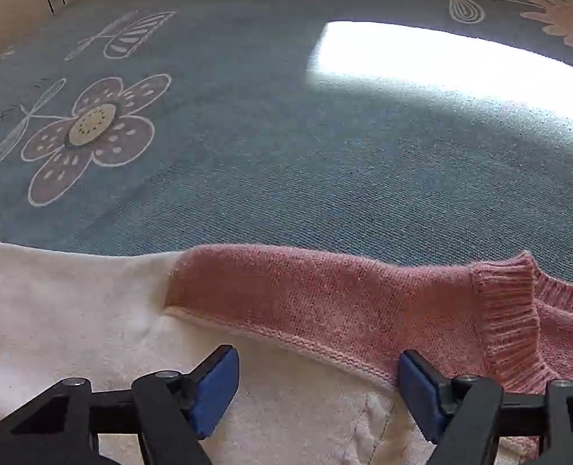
**Tell me the distance from the viewpoint to the point at column 447, row 256. Answer in millimeters. Use a full sentence.**
The point at column 447, row 256 appears at a camera distance of 184 mm.

**Check which of the point at column 558, row 21 and the point at column 75, row 341 is farther from the camera. Use a full sentence.**
Between the point at column 558, row 21 and the point at column 75, row 341, the more distant from the lens is the point at column 558, row 21.

**i need the depth for the point at column 231, row 380
Answer in millimeters. Use a full sentence.**
The camera sees the point at column 231, row 380 at a depth of 125 mm.

**Find the distance between the point at column 447, row 256 and the point at column 75, row 341. Answer in millimeters. Use a full sentence.**
The point at column 447, row 256 and the point at column 75, row 341 sit about 181 mm from each other.

**Do you think the point at column 154, row 42 or the point at column 505, row 81 is closer to the camera? Use a full sentence.**
Looking at the point at column 154, row 42 and the point at column 505, row 81, what sits nearer the lens is the point at column 505, row 81.

**What's the z-distance of the point at column 38, row 439 from the camera? Answer in millimeters. Use a full sentence.**
The point at column 38, row 439 appears at a camera distance of 61 mm.

**Q: distance between the point at column 231, row 380 and the point at column 38, row 439? Answer in millimeters. Use a full sentence.**
The point at column 38, row 439 lies at a distance from the point at column 231, row 380 of about 70 mm.

